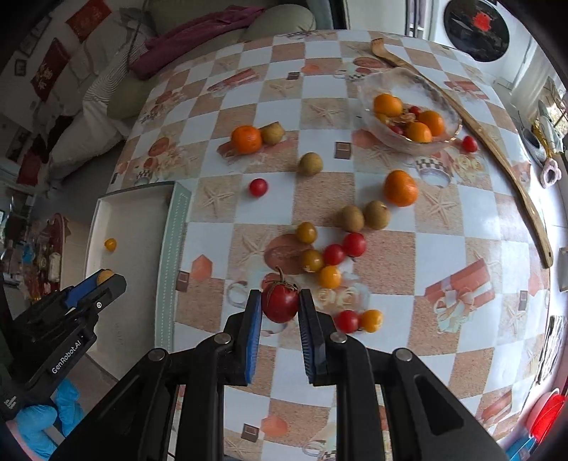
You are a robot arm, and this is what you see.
1. Can you estimate how far the spot at (198, 106) is from the spot at (412, 259)?
(1) 39.7 centimetres
(2) 70.4 centimetres
1
2. Which of these is closer to the viewer: the spot at (316, 104) or the spot at (309, 418)?
(1) the spot at (309, 418)
(2) the spot at (316, 104)
1
3. Work out how far the spot at (149, 340) is from the camera's viewpoint.
(1) 23.5 centimetres
(2) 15.8 centimetres
1
